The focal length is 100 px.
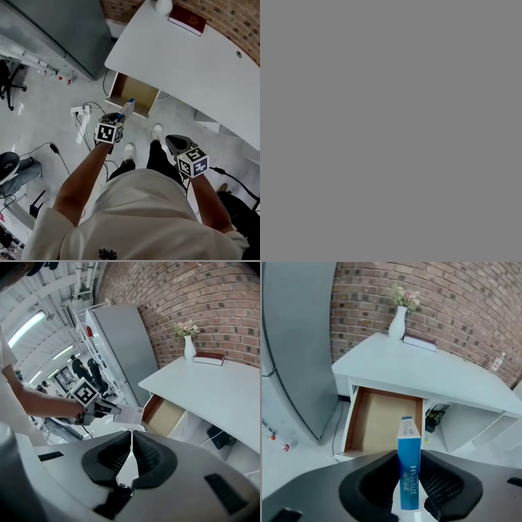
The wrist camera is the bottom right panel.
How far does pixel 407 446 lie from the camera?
8.8 centimetres

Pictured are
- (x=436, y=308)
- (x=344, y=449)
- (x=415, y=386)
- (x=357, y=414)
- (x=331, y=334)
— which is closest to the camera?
(x=415, y=386)

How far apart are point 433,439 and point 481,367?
954 millimetres

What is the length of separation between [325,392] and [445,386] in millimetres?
972

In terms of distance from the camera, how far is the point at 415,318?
693mm

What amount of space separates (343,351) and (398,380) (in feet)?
2.722

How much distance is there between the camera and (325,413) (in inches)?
36.06

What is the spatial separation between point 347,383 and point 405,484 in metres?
1.123

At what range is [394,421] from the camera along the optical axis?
503mm

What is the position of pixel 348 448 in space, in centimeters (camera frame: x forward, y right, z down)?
(38.4, -18.7, 22.6)

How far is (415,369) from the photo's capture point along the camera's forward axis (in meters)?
0.392

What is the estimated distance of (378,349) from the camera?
472 millimetres

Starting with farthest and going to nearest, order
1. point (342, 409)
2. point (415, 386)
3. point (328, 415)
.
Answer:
1. point (342, 409)
2. point (328, 415)
3. point (415, 386)

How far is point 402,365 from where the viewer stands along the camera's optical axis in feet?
1.293

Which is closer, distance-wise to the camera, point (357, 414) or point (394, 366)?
point (394, 366)

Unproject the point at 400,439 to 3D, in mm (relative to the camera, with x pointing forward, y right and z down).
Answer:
(90, 8, 45)

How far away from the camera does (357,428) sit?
0.477 metres

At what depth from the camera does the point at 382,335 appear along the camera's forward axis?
71.3 centimetres

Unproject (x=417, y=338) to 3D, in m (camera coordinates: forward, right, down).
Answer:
(0.653, 0.167, -0.367)

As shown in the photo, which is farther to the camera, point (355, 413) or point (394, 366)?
point (355, 413)

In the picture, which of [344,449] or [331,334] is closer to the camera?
[344,449]

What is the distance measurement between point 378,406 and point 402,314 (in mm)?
604

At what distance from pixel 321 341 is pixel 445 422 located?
56.02 inches
